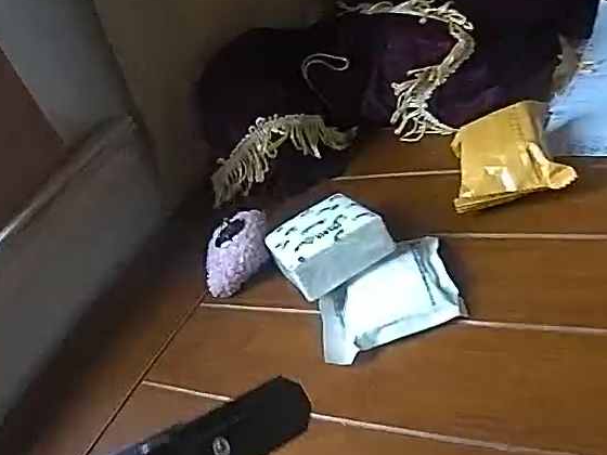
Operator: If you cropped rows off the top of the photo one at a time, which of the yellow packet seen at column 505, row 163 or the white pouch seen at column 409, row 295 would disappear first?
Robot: The yellow packet.
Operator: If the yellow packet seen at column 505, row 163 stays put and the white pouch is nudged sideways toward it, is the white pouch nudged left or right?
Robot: Right.
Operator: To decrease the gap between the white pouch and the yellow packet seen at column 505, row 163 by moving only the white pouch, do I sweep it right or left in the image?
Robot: Right.
